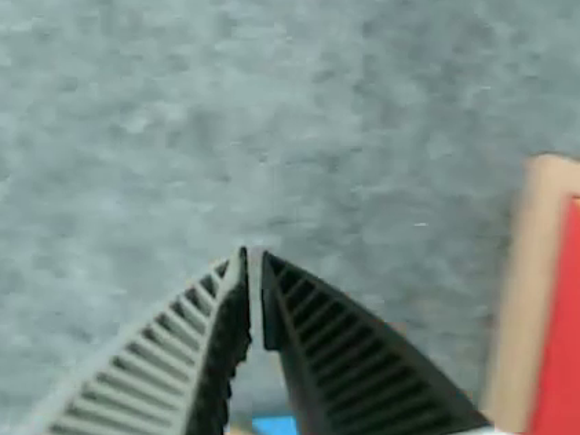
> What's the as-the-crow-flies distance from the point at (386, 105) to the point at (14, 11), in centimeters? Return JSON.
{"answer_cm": 10.9}
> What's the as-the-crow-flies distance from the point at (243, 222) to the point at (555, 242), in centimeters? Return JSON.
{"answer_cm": 9.4}
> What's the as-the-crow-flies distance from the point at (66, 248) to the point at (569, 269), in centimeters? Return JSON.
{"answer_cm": 14.5}
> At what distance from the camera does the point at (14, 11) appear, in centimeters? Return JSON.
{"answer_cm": 17.5}
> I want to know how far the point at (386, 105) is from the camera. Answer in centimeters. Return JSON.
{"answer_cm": 18.8}
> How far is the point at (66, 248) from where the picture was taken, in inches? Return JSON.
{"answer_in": 6.8}
